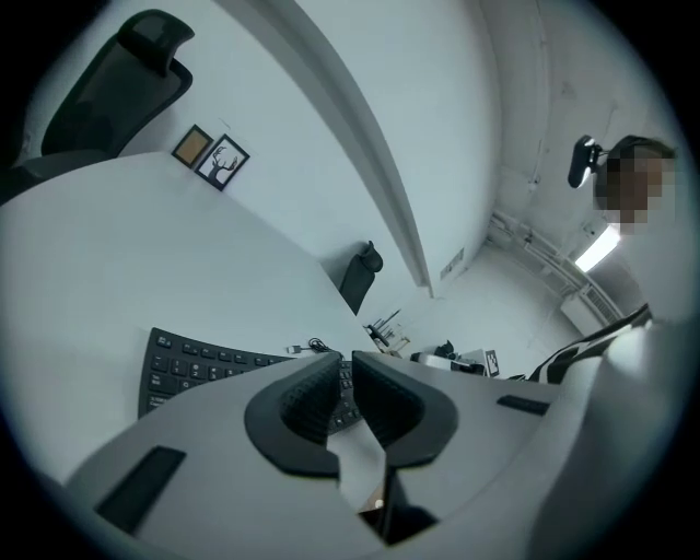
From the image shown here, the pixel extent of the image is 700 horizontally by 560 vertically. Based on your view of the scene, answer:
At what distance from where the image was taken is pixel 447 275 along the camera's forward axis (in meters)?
2.348

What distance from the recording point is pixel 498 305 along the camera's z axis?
221.2 centimetres

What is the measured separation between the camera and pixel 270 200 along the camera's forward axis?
712 mm

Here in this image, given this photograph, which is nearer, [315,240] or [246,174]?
[246,174]

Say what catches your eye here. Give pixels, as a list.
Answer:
- office chair (115, 86)
- black keyboard (191, 365)
- pale grey table (119, 264)
- person (596, 340)

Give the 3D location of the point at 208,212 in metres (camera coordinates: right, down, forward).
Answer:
(-0.396, -0.185, 0.365)

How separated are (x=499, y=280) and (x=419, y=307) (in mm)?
1573

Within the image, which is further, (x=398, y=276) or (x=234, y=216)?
(x=398, y=276)

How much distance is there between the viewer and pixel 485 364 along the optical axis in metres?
0.215

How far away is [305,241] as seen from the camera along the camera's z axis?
95.9 cm

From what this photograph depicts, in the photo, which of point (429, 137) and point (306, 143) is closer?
point (306, 143)

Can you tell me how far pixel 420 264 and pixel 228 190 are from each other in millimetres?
1871

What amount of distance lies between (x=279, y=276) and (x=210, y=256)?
21.2cm

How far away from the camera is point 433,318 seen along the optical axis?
8.937ft

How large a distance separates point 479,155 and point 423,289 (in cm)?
187.8

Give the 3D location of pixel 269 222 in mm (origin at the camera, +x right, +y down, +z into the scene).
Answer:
(-403, -284, 774)

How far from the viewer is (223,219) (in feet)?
1.368

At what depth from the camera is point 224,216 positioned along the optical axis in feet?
1.438
